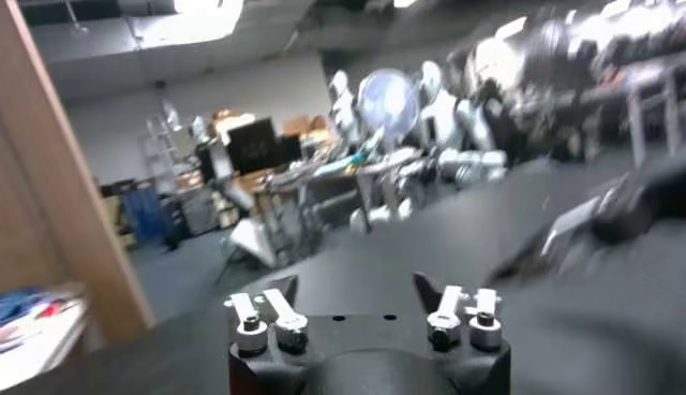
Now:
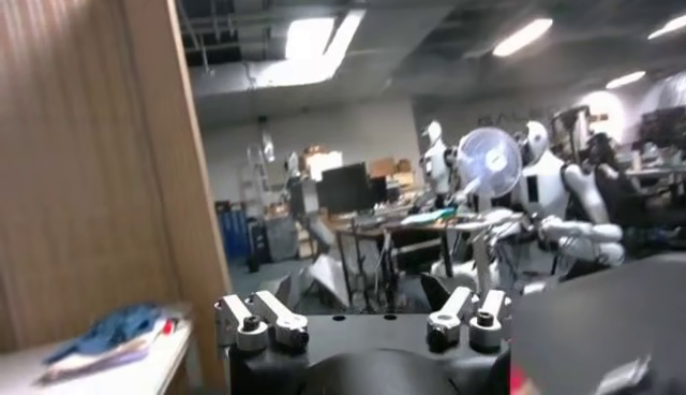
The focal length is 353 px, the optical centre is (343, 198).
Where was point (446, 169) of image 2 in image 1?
[354, 118]
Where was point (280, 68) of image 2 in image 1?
[171, 23]
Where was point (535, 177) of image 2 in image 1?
[433, 118]
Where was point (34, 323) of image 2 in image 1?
out of view
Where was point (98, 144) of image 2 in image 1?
out of view
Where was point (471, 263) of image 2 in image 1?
[384, 206]
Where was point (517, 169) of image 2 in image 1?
[415, 110]
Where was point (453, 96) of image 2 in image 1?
[360, 48]
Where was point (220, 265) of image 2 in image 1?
[106, 233]
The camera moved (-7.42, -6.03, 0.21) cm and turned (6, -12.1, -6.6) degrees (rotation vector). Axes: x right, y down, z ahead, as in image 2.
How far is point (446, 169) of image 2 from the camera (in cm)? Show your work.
Match in image 1: (354, 118)
Lens distortion: small
Corrected for the turn = (354, 118) rotated by (-6, 12.1, 6.6) degrees = (437, 160)
Shift in x = 437 - 446 = -9 px, too small to triangulate
Depth ≈ 293.0 cm
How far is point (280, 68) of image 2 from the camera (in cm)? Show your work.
Match in image 1: (171, 23)
Lens distortion: small
Corrected for the turn = (171, 23) rotated by (-6, 12.1, 6.6) degrees = (277, 65)
Shift in x = 277 - 280 = -3 px, too small to triangulate
Depth ≈ 591.8 cm
